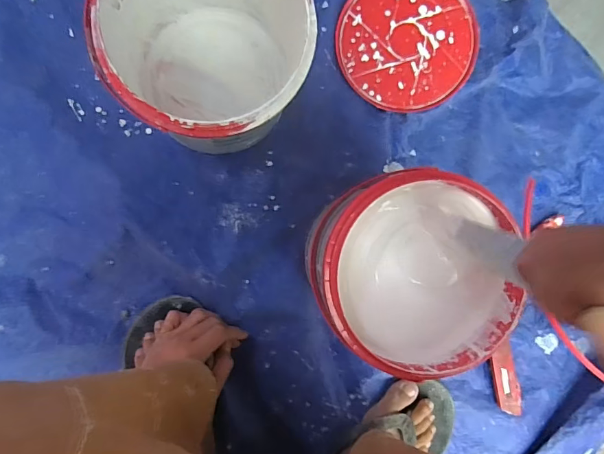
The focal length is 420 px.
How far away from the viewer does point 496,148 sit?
0.57 m

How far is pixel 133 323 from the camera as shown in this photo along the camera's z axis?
0.52 m

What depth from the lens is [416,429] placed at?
0.55 meters

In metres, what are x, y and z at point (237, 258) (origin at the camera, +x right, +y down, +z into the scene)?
(-0.082, 0.039, 0.515)

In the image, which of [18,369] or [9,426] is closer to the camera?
[9,426]

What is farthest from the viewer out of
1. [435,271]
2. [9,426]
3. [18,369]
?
[18,369]

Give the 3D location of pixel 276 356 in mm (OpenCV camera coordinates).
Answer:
(-34, 165, 535)

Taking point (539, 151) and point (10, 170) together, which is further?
point (539, 151)

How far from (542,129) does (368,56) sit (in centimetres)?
25.2

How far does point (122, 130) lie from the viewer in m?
0.51

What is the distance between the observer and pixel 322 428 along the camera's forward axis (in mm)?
540

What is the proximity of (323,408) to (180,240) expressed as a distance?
0.28 meters

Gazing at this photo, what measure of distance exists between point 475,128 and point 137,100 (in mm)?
435

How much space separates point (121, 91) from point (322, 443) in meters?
0.47

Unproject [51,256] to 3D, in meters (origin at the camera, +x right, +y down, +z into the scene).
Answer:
(-0.303, 0.036, 0.490)

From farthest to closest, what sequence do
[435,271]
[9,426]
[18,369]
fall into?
1. [18,369]
2. [435,271]
3. [9,426]

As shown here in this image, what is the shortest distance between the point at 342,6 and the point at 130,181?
0.35 meters

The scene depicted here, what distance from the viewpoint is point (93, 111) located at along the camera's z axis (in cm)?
50.3

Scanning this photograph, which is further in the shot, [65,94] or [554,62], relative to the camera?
[554,62]

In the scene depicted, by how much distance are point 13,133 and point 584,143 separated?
0.73m

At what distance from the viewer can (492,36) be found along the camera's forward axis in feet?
1.87

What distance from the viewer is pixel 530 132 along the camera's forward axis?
57.7 centimetres

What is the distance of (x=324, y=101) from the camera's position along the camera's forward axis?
53.5 centimetres
